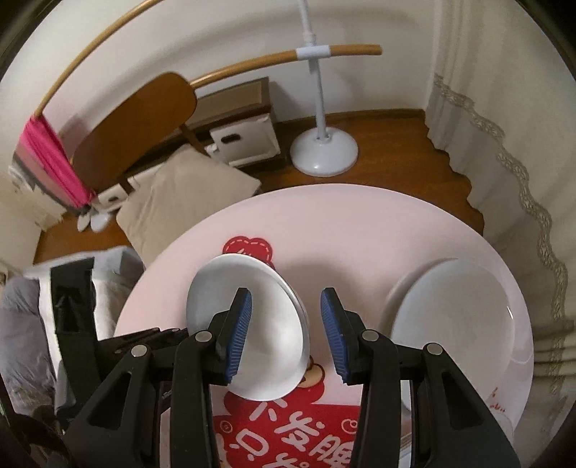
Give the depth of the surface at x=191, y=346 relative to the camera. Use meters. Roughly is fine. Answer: Roughly 0.07 m.
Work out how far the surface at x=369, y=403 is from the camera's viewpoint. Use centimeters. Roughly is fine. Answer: 5 cm.
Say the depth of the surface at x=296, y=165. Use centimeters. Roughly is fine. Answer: Depth: 119 cm.
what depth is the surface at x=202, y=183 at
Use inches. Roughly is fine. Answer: It's roughly 26 in from the lens.
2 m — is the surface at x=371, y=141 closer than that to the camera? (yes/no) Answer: Yes.
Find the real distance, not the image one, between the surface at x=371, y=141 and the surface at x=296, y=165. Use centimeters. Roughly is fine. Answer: Around 50 cm, point to point.
